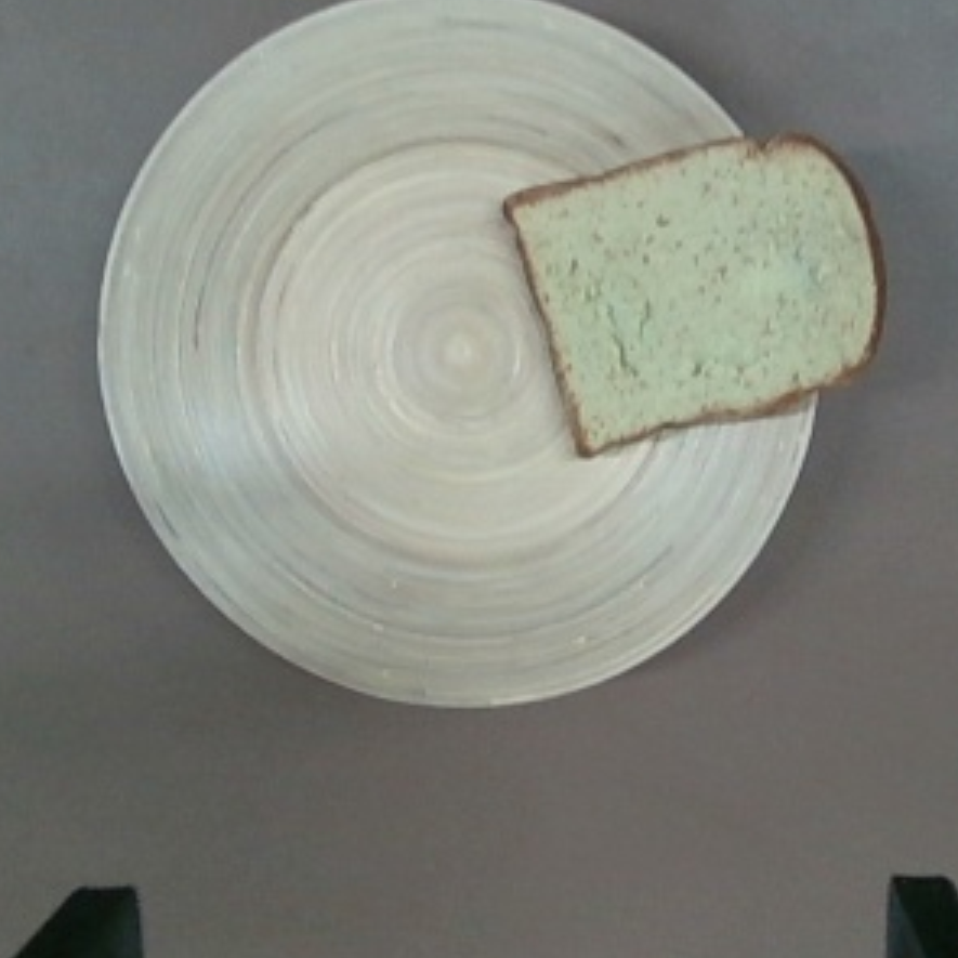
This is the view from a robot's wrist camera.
1. How wide is the bread, so I know how far to open the claw, in cm?
14.2 cm
2. What's the z-distance of the plate from the camera, in cm?
55.5 cm
3. Distance from the bread @ [706, 287] to the plate @ [365, 352], in cm?
15.7 cm
4. Looking at this photo, what's the depth of the bread, in cm?
50.2 cm
